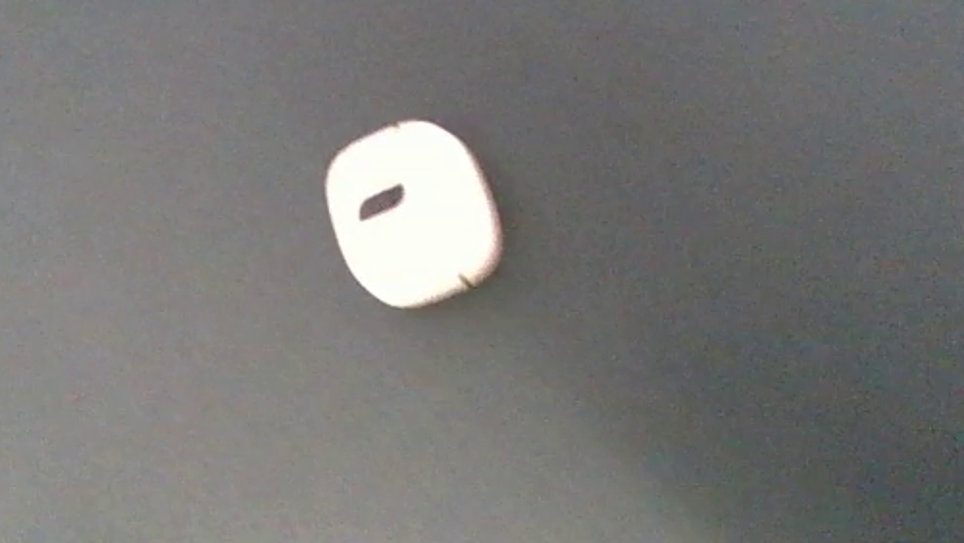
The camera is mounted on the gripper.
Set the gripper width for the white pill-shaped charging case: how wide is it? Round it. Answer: roughly 5 centimeters
